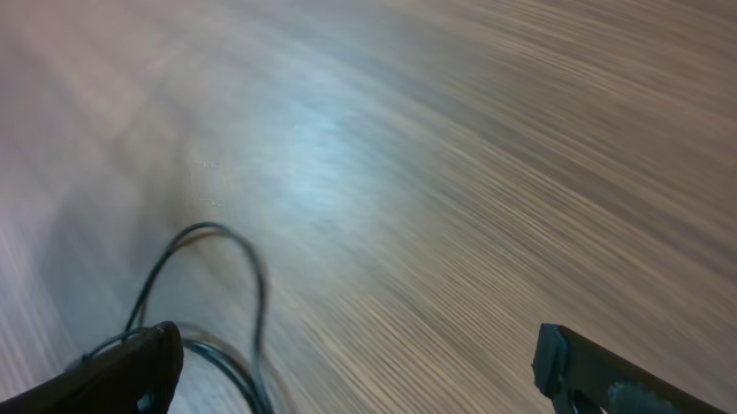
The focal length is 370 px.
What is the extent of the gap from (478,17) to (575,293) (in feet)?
0.579

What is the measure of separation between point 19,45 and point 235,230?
0.413 meters

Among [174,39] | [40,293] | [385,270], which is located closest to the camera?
[385,270]

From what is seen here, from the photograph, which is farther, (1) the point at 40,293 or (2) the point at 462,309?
(1) the point at 40,293

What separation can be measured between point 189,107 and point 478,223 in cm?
24.5

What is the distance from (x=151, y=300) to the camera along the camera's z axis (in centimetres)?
25.8

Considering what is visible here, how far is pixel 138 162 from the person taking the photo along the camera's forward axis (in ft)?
0.995

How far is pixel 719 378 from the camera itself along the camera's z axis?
0.151m

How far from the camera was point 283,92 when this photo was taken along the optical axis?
0.274m

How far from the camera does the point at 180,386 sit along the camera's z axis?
0.755 feet

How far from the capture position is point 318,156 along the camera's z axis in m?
0.247

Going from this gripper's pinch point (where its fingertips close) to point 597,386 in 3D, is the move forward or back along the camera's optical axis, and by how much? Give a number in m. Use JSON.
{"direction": "back", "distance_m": 0.022}

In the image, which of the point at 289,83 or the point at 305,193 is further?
the point at 289,83

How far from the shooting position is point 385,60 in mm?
253

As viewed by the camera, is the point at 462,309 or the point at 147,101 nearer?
the point at 462,309

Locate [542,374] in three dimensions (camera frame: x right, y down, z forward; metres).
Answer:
(0.045, 0.043, 0.094)

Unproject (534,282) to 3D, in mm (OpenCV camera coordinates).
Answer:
(84, 38, 184)

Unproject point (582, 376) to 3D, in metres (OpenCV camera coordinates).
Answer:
(0.046, 0.036, 0.078)

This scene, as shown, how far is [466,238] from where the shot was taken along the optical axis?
20.1cm

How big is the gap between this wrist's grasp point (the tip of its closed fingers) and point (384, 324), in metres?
0.111

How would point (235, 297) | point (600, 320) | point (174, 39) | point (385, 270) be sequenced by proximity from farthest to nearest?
point (174, 39) → point (235, 297) → point (385, 270) → point (600, 320)

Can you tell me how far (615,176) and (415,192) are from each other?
102 millimetres

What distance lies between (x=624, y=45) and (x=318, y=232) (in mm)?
203

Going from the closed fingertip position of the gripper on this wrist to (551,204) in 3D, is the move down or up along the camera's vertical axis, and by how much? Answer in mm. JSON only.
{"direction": "up", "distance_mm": 36}

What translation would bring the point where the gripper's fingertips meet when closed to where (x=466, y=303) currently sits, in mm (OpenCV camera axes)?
(52, 15, 96)

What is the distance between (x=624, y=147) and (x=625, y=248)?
0.052 meters

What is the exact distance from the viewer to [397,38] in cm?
25.5
